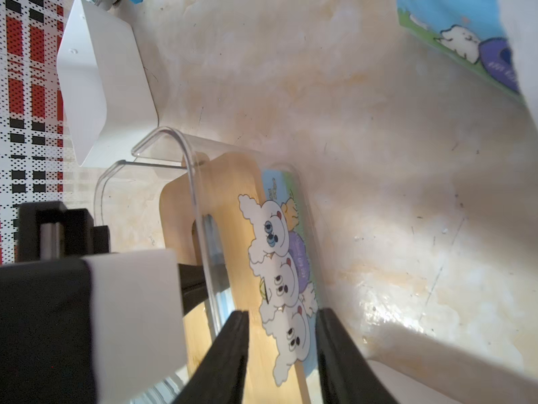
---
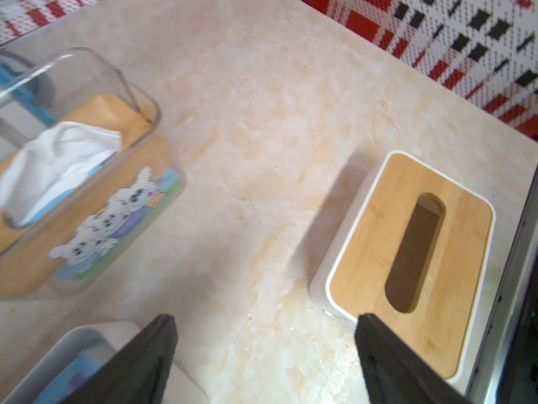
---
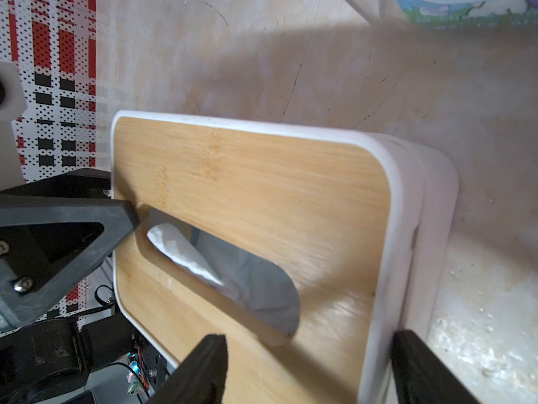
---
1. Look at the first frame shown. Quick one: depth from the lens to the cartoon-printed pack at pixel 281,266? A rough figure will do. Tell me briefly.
About 0.14 m.
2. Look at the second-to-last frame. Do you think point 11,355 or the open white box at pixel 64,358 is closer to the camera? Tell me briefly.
The open white box at pixel 64,358, it seems.
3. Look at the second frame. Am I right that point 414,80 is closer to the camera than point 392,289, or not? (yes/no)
no
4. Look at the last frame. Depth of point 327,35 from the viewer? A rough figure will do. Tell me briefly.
0.18 m or so.
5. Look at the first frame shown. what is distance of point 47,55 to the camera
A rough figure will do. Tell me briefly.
0.56 m or so.
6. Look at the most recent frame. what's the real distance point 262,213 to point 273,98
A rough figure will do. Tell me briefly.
Straight line: 0.14 m.
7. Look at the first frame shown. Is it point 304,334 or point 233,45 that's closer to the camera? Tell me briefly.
Point 304,334.
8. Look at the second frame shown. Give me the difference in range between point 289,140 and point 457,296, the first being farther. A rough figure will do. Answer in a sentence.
My estimate is 0.11 m.
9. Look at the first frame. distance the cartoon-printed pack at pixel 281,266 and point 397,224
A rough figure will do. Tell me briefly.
roughly 0.08 m
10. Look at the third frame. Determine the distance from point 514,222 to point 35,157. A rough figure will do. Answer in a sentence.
I get 0.74 m.
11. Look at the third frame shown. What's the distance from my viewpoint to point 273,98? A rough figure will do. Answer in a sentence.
I'd say 0.22 m.
